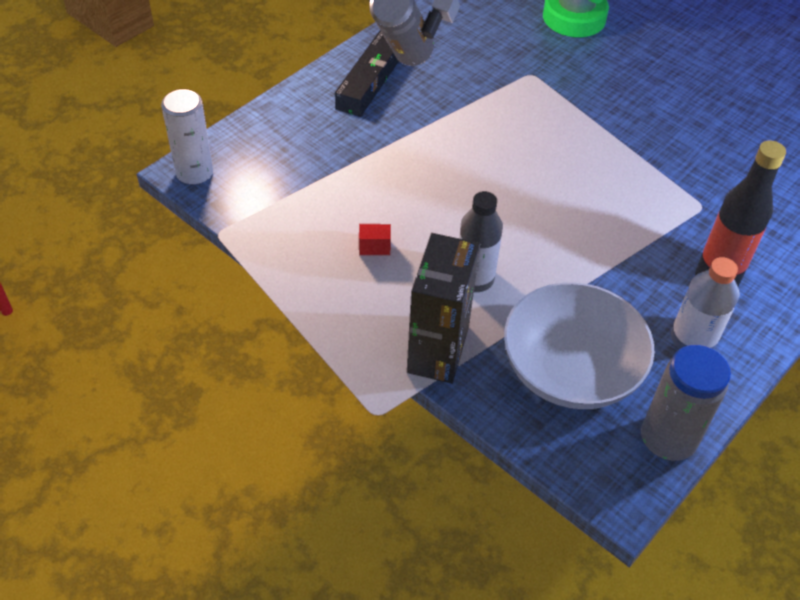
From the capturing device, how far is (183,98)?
1.319 m

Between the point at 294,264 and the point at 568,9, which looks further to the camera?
the point at 568,9

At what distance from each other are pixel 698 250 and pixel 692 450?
335mm

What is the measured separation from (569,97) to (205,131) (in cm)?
57.4

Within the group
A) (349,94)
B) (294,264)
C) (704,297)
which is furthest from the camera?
(349,94)

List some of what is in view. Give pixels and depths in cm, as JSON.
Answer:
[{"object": "can", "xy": [402, 29], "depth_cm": 117.1}, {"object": "bottle", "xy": [744, 213], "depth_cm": 119.5}]

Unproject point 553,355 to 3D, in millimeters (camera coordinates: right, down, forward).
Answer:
(192, 69, 1232)

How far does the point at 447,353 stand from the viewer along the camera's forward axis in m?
1.159

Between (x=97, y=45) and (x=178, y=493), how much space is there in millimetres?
1571

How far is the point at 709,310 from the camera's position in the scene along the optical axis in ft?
3.845

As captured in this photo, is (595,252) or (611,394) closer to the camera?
(611,394)

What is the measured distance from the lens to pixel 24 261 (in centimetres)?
246.7

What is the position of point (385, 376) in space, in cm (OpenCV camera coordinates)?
(-1.8, 9.4, 121.0)

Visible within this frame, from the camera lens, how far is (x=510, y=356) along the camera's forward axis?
3.826 ft

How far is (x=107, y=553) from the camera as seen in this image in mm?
1995

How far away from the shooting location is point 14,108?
2820mm

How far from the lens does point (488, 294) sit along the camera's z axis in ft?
4.248

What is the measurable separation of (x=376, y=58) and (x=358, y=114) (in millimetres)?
105
